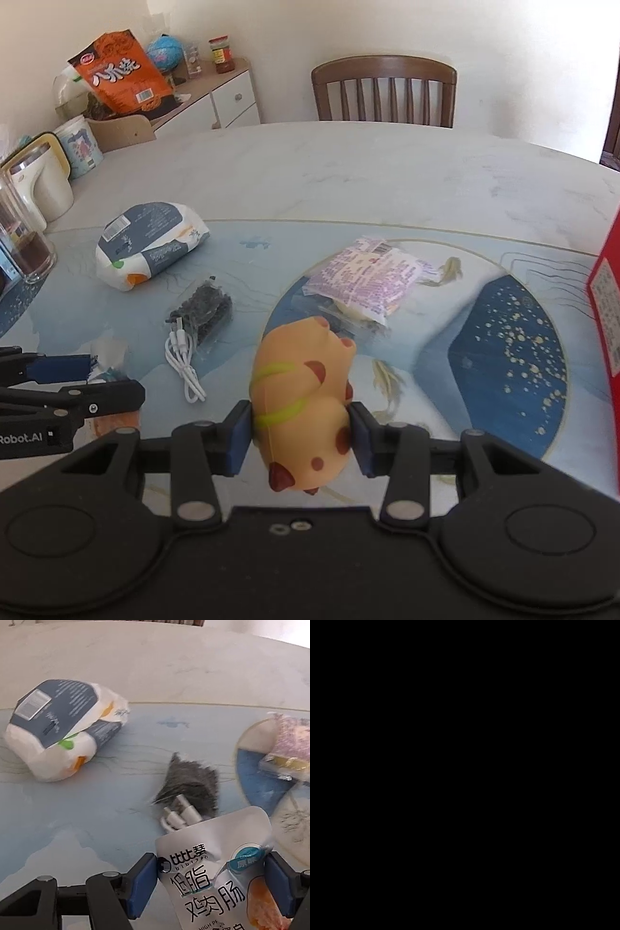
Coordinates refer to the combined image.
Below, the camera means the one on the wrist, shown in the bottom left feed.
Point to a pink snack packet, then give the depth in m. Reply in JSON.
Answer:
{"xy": [302, 745], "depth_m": 0.268}

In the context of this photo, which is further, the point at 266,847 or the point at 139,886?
the point at 266,847

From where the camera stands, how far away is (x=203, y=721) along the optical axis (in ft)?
1.121

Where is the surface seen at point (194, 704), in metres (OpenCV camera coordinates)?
(0.047, -0.087, 0.365)

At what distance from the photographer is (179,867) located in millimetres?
146

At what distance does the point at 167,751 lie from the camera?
300mm

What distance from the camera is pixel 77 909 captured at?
3.63 inches

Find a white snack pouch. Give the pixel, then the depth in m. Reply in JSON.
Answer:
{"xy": [218, 877], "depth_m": 0.138}

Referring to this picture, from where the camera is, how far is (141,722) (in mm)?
329

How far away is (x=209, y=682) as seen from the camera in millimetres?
410

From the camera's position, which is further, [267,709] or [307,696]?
[307,696]

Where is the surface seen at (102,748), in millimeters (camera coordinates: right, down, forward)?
(-52, -26, 294)

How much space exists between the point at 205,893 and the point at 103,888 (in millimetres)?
63

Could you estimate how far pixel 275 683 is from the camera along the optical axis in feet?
1.446

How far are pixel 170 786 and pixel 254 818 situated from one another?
0.335 feet

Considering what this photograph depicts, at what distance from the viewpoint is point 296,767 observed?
27.0cm

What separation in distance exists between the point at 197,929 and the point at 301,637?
1.492 meters

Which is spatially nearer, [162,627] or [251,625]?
[162,627]

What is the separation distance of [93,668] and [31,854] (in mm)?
287
